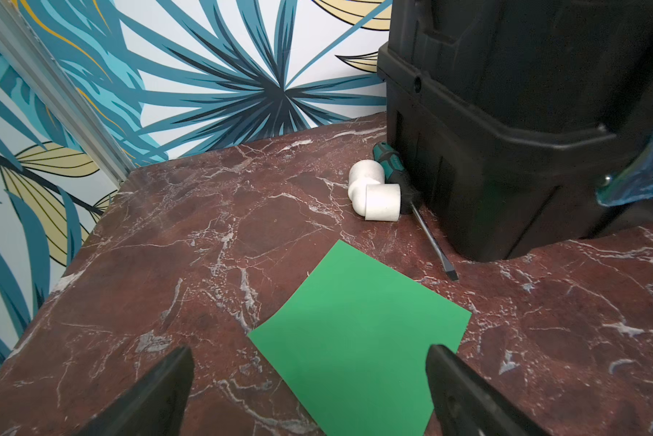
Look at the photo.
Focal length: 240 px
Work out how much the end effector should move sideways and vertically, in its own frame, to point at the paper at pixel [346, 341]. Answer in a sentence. Go 2.8cm right and 7.0cm down.
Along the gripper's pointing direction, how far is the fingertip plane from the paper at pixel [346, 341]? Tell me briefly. About 5.9cm, forward only.
